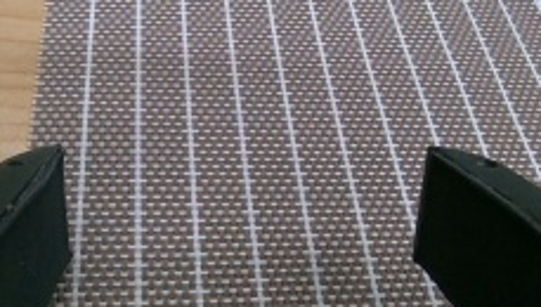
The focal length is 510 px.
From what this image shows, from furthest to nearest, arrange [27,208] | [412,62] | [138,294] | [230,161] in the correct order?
[412,62]
[230,161]
[138,294]
[27,208]

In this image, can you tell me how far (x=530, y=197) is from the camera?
81 mm

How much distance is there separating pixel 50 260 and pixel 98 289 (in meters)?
0.026

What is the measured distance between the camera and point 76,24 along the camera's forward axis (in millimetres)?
136

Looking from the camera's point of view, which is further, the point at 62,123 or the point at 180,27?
the point at 180,27

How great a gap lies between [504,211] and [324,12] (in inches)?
3.71

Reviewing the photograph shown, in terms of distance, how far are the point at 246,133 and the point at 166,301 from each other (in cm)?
4.6

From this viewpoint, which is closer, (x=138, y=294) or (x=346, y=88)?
(x=138, y=294)

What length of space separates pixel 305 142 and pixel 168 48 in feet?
0.149

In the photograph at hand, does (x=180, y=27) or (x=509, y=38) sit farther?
(x=509, y=38)

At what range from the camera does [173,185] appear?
0.119 m

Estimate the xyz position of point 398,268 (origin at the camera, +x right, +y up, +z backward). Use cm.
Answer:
(2.8, -2.6, -12.1)

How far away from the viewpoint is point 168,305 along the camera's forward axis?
105 millimetres

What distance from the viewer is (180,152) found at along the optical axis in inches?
4.86

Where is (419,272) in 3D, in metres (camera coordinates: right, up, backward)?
(0.033, -0.027, -0.122)

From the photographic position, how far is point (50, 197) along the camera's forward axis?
8.1cm

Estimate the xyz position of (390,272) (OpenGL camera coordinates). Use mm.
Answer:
(26, -27, -120)

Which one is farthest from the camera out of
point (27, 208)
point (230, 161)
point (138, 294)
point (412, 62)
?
point (412, 62)

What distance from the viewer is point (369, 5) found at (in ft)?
0.534

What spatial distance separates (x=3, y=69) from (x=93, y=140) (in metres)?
0.032

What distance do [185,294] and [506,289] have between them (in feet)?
0.196

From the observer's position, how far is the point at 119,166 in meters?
0.118

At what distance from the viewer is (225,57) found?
0.461 ft
